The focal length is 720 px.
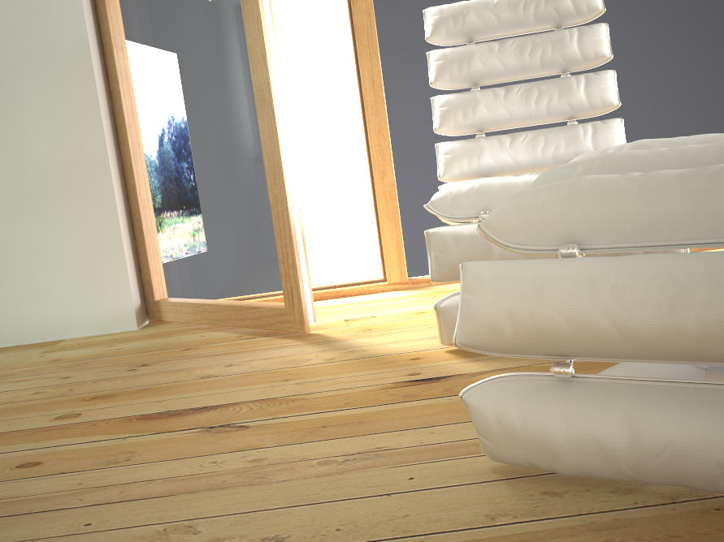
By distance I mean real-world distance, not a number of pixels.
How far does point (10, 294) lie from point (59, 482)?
1649mm

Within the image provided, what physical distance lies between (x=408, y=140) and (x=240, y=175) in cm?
77

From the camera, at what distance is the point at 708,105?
2689mm

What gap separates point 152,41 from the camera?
7.97 ft

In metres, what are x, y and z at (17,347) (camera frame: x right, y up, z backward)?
(-1.24, -0.28, -2.62)

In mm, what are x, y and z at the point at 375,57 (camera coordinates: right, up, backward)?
(51, 793, -2655)

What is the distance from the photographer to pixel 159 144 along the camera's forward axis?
2511 millimetres

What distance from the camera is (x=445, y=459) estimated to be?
1088 millimetres

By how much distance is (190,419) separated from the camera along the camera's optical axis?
1.47 metres

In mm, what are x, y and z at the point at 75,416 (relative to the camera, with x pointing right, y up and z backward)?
(-633, -322, -1603)

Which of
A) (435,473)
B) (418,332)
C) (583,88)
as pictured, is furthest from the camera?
(583,88)

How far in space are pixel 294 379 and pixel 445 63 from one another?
116 centimetres

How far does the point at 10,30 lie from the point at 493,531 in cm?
246

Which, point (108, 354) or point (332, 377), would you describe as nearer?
point (332, 377)

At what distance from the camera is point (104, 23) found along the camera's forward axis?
2604mm

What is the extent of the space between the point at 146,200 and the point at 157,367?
0.87 meters

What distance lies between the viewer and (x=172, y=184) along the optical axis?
2.50m

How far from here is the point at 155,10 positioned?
93.6 inches

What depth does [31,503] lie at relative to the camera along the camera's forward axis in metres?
1.14

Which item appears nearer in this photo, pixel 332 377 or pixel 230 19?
pixel 332 377

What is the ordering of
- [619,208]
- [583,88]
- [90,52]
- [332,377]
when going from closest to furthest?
[619,208] < [332,377] < [583,88] < [90,52]

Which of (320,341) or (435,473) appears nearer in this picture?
(435,473)

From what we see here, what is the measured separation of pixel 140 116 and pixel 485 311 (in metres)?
1.99
